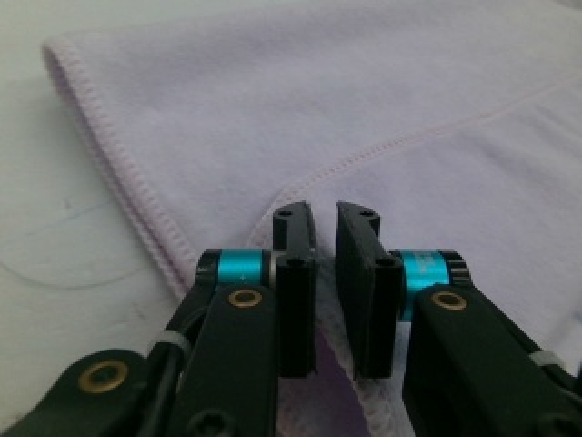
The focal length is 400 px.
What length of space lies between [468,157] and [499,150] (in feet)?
0.071

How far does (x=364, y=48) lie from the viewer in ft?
0.626

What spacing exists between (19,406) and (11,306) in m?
0.024

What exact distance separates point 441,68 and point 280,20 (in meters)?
0.091

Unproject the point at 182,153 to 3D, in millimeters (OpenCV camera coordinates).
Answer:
(-32, -19, 117)

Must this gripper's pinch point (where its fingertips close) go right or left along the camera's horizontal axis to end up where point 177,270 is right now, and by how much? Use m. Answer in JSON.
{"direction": "left", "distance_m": 0.036}

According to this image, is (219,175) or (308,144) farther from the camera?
(308,144)

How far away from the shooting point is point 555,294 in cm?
14.5

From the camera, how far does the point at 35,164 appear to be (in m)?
0.117

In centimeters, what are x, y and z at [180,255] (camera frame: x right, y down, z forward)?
(-2.7, 0.9, 9.5)

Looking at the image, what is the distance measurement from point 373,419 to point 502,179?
130mm

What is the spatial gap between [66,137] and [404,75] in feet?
0.496

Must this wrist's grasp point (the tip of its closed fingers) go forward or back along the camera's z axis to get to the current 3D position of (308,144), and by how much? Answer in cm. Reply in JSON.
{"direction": "forward", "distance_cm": 3.2}

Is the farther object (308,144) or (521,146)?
(521,146)

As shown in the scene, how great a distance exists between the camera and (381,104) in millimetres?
176

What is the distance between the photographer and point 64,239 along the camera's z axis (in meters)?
0.109

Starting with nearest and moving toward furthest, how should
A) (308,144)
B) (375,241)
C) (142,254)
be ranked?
(375,241)
(142,254)
(308,144)

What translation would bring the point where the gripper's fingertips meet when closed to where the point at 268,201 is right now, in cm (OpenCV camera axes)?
(-1.4, -1.3, 0.6)

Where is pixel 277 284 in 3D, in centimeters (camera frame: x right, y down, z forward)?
(-0.3, 1.3, 7.6)

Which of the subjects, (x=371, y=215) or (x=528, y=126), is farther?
(x=528, y=126)

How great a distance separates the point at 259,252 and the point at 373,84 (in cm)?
12.6

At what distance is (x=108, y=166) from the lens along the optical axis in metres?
0.107

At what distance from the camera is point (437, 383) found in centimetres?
6.1

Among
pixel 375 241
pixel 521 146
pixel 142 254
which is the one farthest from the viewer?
pixel 521 146

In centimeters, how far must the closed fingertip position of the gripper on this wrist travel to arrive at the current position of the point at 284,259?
3.7

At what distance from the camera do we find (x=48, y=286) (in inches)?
4.00

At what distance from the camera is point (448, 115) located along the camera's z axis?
0.187m
